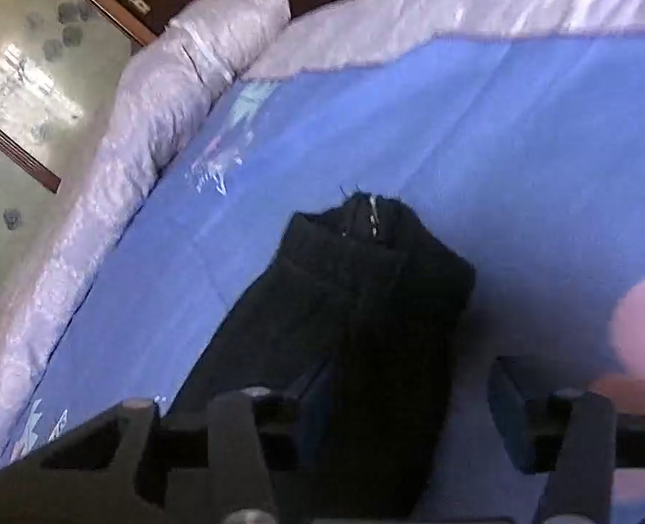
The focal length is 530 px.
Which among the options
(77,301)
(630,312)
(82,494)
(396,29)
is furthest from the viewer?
(77,301)

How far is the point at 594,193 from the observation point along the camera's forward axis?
0.183m

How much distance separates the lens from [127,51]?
1.991 m

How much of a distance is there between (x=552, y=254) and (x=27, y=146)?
2231mm

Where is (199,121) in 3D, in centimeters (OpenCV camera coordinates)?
(-21.1, -23.3, 87.6)

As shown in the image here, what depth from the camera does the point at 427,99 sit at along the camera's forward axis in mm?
321

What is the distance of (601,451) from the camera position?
0.225 ft

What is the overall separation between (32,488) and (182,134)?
0.858m

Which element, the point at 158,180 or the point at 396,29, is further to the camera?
the point at 158,180

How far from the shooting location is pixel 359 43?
1.620ft

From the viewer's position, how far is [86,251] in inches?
32.79

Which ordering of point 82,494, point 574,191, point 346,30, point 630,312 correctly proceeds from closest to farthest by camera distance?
1. point 82,494
2. point 630,312
3. point 574,191
4. point 346,30

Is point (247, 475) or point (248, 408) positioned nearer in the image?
point (247, 475)

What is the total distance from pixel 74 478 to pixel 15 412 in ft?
3.101

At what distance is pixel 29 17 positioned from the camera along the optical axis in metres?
1.793

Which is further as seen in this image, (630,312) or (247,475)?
(630,312)

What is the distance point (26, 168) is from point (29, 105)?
252 mm

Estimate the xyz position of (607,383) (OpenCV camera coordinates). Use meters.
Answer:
(0.083, 0.037, 0.141)

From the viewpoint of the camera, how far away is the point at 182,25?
86.0 cm

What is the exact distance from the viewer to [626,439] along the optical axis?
0.263 feet

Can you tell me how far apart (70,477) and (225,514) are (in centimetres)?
2.4

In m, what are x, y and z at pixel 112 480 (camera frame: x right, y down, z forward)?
(-0.030, 0.030, 0.067)

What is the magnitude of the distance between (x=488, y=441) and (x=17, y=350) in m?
0.889
